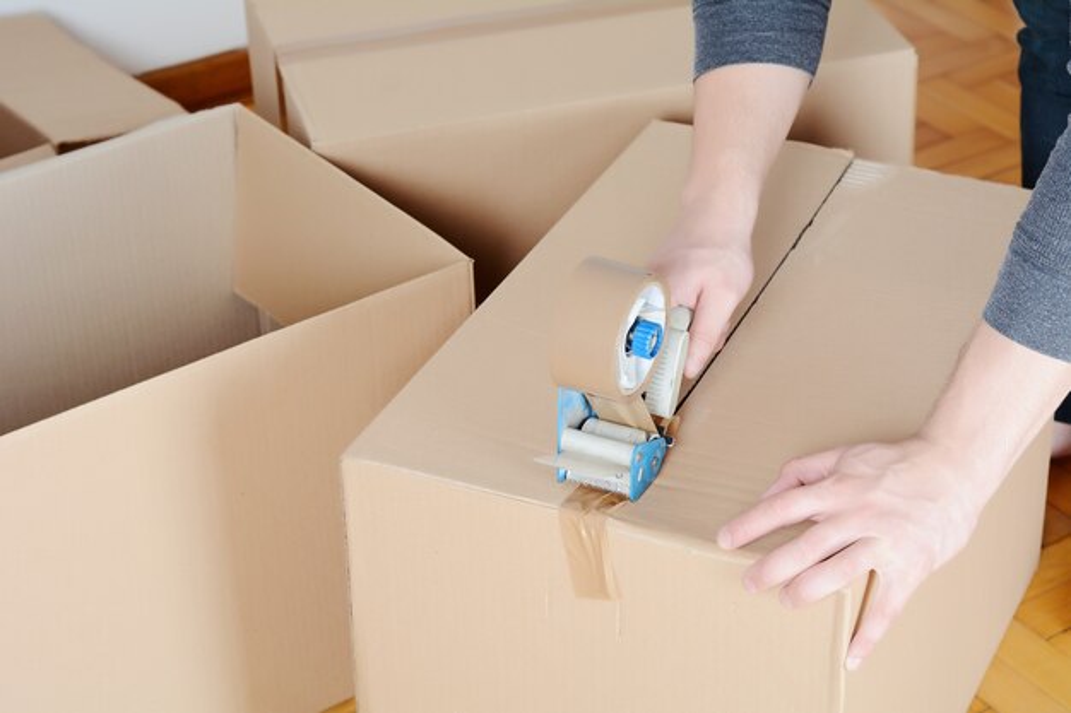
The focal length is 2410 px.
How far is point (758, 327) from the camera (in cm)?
212.9
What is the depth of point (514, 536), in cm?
194.9
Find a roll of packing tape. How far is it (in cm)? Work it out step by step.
Pixel: (604, 329)
Edge pixels: (587, 392), (620, 264)
Span in pixels = sqrt((620 - 587)^2 + (392 - 264)^2) = 132 px
Actual span ≈ 10.0 cm
Depth = focal length * actual span / span in pixels = 2410 * 10.0 / 132 = 182.6 cm
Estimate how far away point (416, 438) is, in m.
2.004
